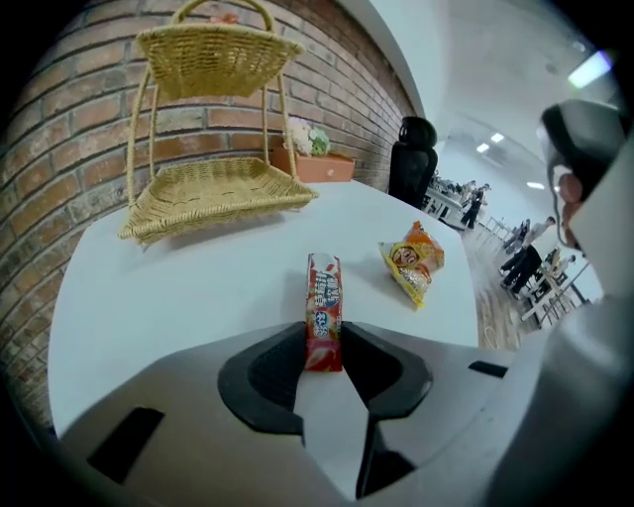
range to the point at <222, 242>: 16.6 cm.
which farther the point at <212, 323> or the point at <423, 253>: The point at <423, 253>.
larger camera distance the point at <233, 182> or the point at <304, 358>: The point at <233, 182>.
the point at <371, 215> distance to camera: 31.1 cm.
